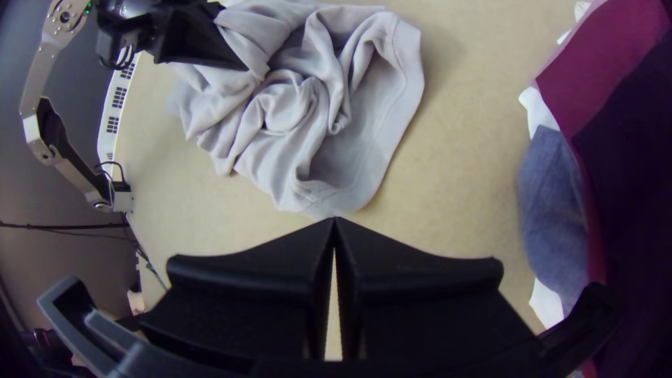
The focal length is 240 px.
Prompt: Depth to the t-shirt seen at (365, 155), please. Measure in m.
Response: Roughly 0.200 m.

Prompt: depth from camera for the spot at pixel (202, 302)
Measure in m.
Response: Roughly 0.035 m.

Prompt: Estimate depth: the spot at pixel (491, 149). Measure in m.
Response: Roughly 0.166 m.

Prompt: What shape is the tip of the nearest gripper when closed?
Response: Pointed, like a wedge

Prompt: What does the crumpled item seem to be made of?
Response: Soft fabric

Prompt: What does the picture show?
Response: A crumpled light grey garment lies on a pale tabletop between black robot grippers, with more cloth in maroon, dark and blue on the right.

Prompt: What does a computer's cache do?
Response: It keeps frequently used data close at hand so it can be accessed faster.

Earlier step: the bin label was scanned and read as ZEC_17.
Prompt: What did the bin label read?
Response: ZEC_17

